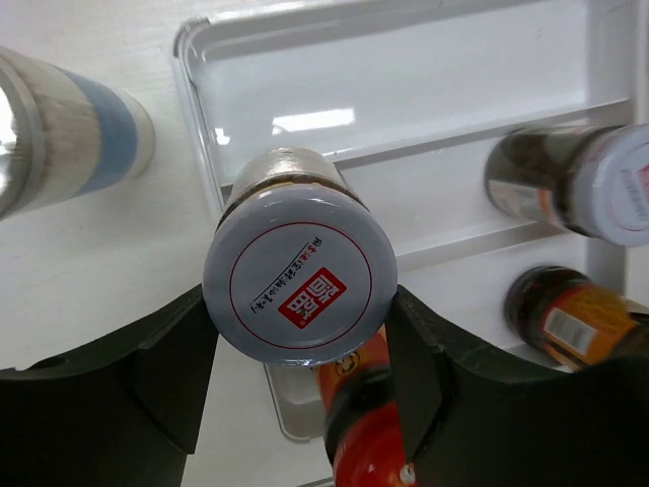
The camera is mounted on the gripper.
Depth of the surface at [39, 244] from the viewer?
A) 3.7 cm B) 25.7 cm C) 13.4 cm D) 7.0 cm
B
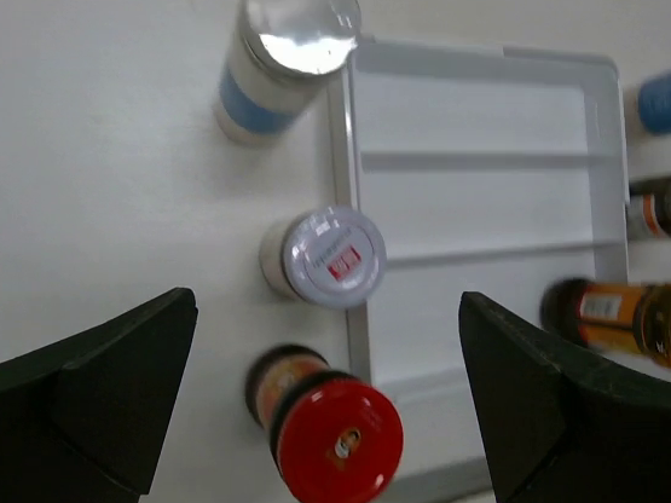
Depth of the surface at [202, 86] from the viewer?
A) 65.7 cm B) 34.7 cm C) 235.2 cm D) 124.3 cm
B
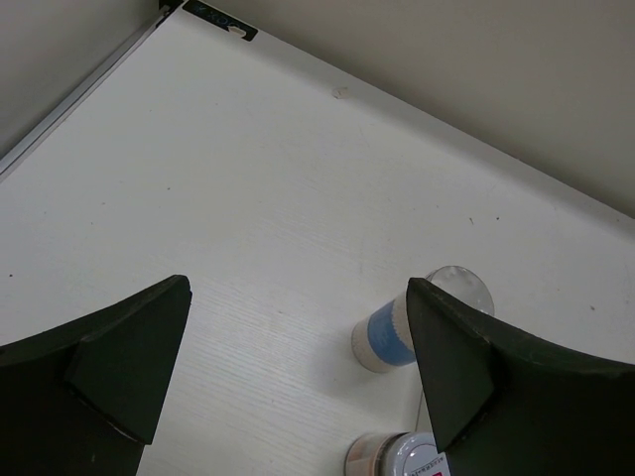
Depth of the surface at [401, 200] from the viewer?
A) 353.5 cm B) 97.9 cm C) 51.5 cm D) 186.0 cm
C
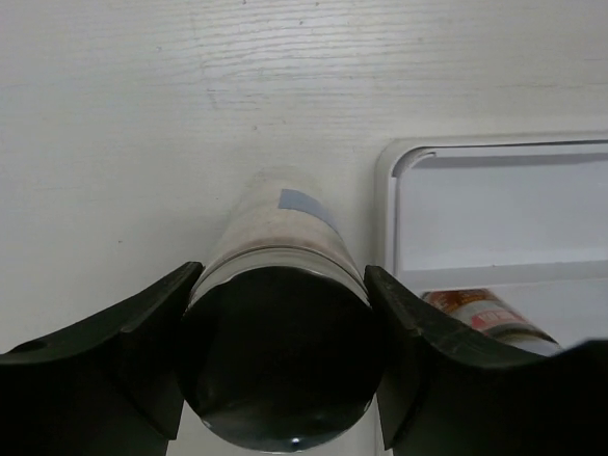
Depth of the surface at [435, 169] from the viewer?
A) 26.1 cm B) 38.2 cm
A
